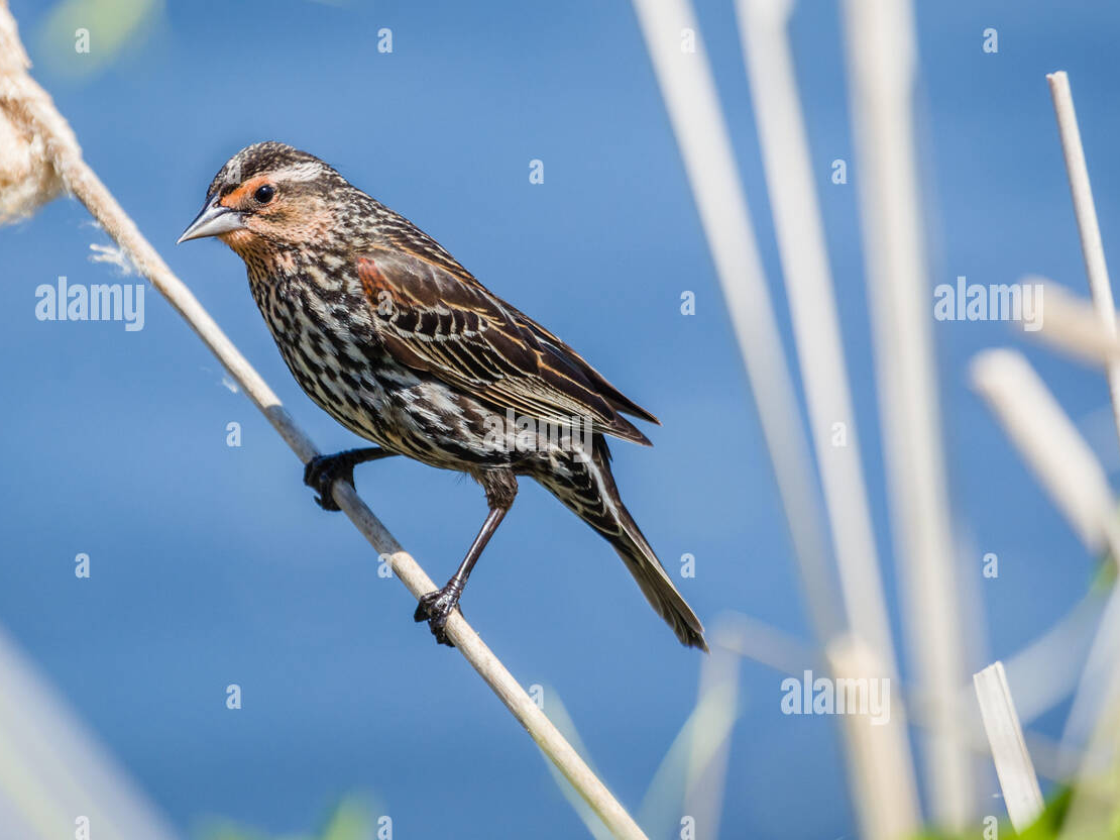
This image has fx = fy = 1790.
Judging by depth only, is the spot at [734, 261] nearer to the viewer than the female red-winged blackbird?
yep

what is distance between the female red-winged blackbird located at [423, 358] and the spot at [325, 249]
The distance is about 4.1 cm.

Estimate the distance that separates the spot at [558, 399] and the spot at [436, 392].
About 3.6 cm.

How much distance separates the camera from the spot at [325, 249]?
Around 50.1 cm.

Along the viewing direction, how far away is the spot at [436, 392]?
Depth: 50.4 cm.

